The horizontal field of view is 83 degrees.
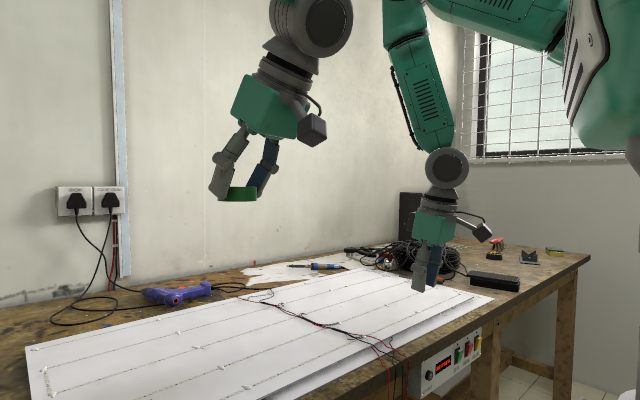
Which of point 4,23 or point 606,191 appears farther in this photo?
point 606,191

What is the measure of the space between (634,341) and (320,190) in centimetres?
187.0

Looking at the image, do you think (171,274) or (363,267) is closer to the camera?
(171,274)

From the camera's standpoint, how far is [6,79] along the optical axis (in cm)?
95.7

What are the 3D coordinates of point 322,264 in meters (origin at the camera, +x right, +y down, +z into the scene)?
(0.010, 0.260, 1.448)

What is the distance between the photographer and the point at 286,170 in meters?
1.602

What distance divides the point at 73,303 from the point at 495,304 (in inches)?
47.66

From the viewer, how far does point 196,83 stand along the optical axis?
130.6cm

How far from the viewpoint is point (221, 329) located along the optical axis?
2.737 ft

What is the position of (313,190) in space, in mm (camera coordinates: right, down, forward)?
(-31, -45, 1717)

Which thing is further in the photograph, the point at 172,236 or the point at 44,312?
the point at 172,236

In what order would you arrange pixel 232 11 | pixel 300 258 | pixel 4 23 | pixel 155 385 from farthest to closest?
1. pixel 300 258
2. pixel 232 11
3. pixel 4 23
4. pixel 155 385

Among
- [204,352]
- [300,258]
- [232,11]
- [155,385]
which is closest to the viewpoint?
[155,385]

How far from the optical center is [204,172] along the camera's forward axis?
1.344 metres

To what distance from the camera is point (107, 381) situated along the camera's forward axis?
0.614 metres

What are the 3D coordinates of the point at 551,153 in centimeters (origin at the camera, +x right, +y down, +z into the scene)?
(145.5, -29.2, 225.5)

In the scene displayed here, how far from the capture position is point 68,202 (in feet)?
3.341

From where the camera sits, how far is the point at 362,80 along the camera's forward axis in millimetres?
1914

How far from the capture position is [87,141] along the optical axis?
42.83 inches

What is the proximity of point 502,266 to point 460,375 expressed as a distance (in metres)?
0.640

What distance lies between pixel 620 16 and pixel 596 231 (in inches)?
92.48

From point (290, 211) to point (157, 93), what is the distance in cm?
71.7

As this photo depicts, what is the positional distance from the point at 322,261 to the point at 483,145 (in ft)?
5.022
